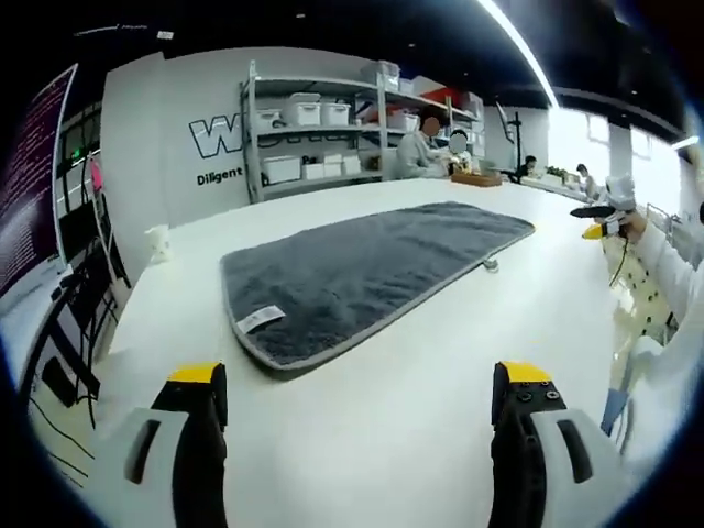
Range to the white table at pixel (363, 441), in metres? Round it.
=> Around 0.13 m.
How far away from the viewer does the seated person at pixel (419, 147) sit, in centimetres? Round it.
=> Around 153 cm.
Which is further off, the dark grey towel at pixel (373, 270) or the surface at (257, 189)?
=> The surface at (257, 189).
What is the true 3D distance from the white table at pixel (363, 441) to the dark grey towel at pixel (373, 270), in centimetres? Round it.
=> Around 24 cm.
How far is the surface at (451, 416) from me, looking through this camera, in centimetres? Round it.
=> Around 13 cm.
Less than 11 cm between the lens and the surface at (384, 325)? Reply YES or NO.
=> NO.
